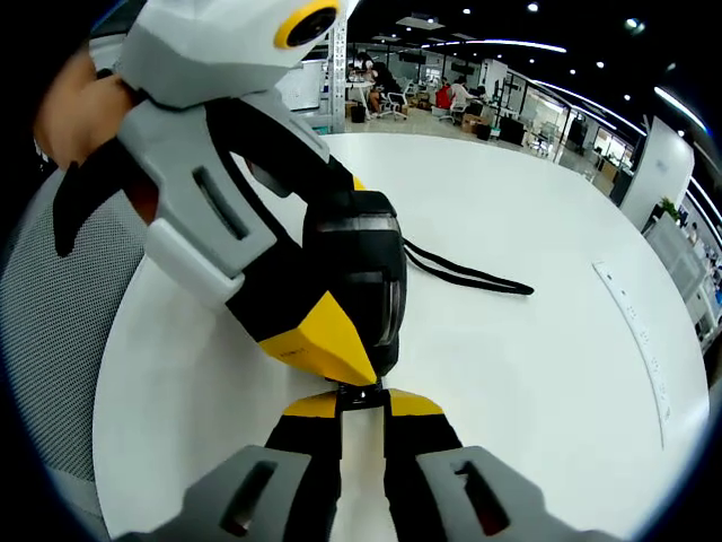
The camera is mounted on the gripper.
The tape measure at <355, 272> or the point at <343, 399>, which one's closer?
tape measure at <355, 272>
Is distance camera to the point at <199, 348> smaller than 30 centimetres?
Yep
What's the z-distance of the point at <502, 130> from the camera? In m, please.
3.304
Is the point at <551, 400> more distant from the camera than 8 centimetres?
Yep
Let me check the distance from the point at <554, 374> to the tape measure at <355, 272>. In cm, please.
16.6
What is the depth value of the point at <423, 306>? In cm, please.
16.6
